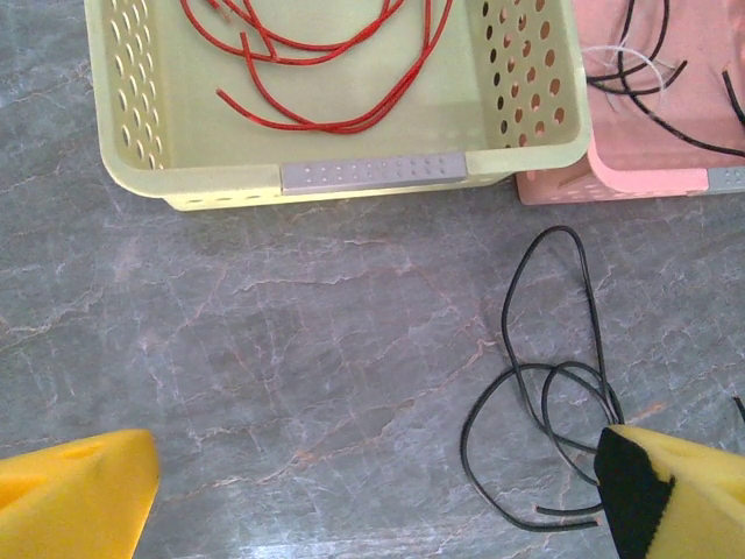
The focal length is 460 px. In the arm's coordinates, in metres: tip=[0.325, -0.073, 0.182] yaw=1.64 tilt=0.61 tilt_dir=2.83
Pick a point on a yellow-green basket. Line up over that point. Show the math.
Yellow-green basket: at (373, 174)
Going straight down, the gripper lands at: (301, 376)
Gap right in the picture ~ 0.022 m
Gap up in the picture ~ 0.089 m
Picture right, in the arm's axes = (cos(yaw), sin(yaw)) = (cos(1.64), sin(1.64)) = (-0.069, 0.998)
Picture up, in the arm's axes = (-sin(yaw), cos(yaw)) = (-0.998, -0.069)
Move = gap right * picture right + gap up * picture up = 0.022 * (-0.069, 0.998) + 0.089 * (-0.998, -0.069) = (-0.090, 0.016) m
New position = tip + move = (0.325, -0.073) + (-0.090, 0.016) = (0.235, -0.057) m
Distance to move = sqrt((-0.090)**2 + 0.016**2) = 0.091 m
Lined up to begin with (within 0.02 m)? 0.091 >= 0.02, so no
